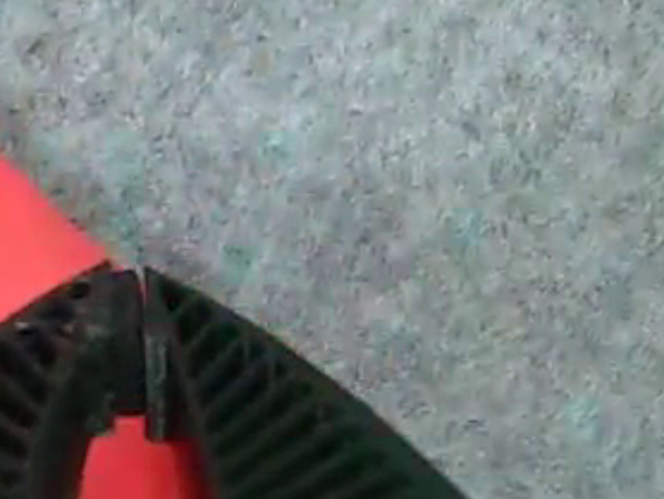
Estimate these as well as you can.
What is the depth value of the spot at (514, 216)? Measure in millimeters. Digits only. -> 211
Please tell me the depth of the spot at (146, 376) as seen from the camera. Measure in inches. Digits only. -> 5.0
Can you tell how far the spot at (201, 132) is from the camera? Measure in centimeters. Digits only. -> 18.7
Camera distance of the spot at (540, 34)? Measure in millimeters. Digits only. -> 205
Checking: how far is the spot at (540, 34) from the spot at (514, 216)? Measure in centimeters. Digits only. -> 3.4
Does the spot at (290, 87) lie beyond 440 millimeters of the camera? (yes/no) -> No
